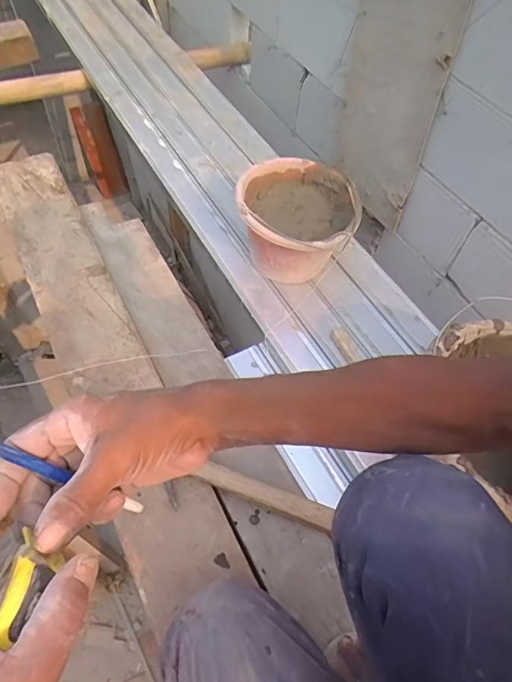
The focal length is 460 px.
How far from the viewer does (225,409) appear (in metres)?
0.329

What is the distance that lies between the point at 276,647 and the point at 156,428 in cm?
30.9

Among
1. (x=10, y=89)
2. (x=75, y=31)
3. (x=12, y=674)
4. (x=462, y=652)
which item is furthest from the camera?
(x=75, y=31)

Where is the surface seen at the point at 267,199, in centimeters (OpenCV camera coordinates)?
(2.2, -28.8, 93.9)

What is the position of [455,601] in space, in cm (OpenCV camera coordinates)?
(12.2, 16.0, 28.4)

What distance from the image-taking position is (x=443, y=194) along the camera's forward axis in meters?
1.063

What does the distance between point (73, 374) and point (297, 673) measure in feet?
1.769

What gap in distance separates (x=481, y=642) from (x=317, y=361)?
59.8 cm

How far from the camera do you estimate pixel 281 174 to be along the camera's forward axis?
0.966 metres

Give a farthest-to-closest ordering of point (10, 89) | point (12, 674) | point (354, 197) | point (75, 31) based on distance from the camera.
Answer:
point (75, 31) > point (10, 89) > point (354, 197) > point (12, 674)

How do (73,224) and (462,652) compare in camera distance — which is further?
(73,224)

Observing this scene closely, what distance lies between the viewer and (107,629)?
7.090ft

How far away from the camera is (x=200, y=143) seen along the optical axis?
125.8cm

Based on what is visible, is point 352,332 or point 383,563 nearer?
point 383,563

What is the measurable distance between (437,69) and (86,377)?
99.6 centimetres

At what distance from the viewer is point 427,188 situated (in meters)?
1.110

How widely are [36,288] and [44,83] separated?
92.5 cm

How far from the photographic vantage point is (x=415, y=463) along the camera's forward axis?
0.336m

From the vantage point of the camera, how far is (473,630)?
290 mm

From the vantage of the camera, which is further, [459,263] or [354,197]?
[459,263]

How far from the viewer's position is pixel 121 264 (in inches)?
37.50

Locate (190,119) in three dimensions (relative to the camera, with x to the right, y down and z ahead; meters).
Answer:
(-0.188, -0.632, 1.321)

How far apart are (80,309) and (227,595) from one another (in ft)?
1.819
